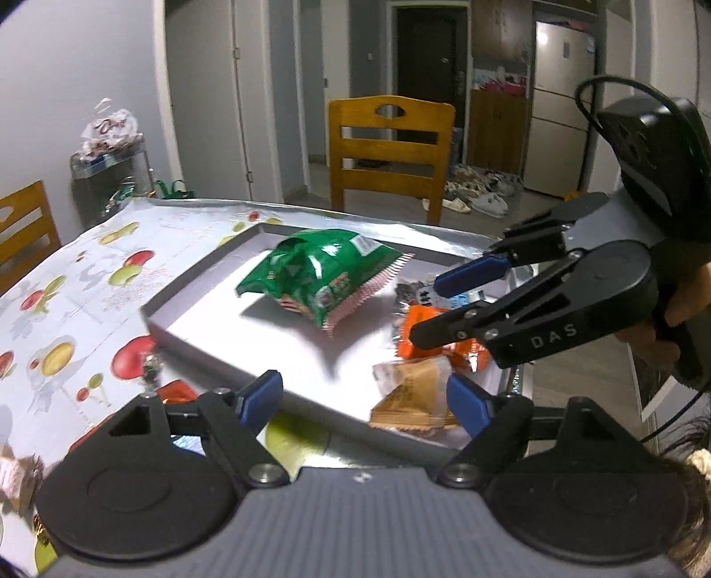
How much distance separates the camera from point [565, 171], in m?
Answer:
2.513
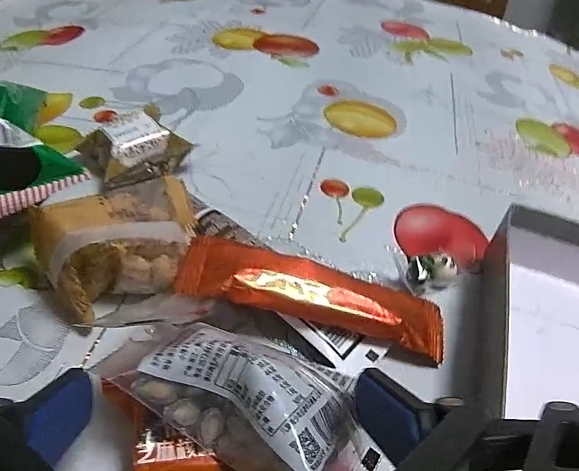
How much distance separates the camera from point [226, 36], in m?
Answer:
0.461
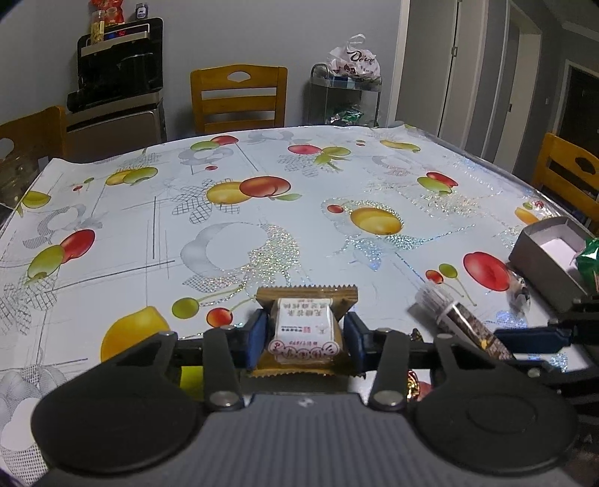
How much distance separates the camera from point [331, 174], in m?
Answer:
0.365
